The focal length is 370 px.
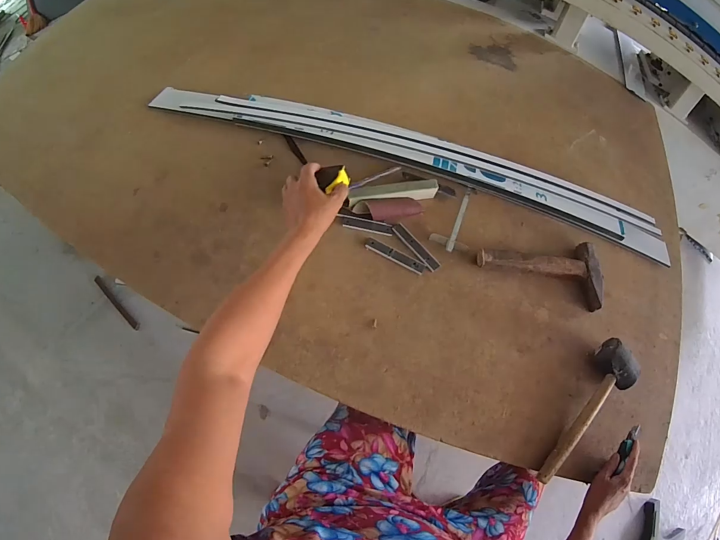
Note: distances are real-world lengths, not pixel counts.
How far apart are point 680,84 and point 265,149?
4.345 feet

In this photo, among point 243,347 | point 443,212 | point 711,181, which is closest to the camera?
point 243,347

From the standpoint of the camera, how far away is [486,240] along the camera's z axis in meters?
0.589

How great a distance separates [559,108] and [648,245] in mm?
400

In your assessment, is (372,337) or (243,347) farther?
(372,337)

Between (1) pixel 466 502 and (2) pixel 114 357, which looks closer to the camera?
(1) pixel 466 502

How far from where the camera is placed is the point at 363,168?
0.602 metres

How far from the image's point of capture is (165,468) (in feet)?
0.661

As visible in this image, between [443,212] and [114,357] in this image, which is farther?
[114,357]

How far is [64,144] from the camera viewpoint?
582 millimetres

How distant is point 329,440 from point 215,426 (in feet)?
0.853

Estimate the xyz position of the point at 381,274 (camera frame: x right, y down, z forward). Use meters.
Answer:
(0.032, 0.007, 0.553)

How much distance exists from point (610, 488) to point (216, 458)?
0.533 metres

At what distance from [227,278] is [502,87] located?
73.4 cm

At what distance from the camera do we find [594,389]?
494 millimetres

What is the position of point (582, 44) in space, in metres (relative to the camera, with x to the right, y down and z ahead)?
(0.747, -0.761, 0.902)

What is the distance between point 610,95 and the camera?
0.816 m

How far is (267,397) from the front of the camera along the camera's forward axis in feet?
3.157

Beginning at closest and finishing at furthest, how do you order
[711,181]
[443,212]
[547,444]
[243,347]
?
[243,347] < [547,444] < [443,212] < [711,181]

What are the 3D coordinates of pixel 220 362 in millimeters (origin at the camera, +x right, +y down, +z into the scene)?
(-137, 91, 338)

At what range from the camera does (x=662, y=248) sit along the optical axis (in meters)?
0.599

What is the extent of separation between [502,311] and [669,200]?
615 millimetres

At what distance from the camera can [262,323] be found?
1.305ft
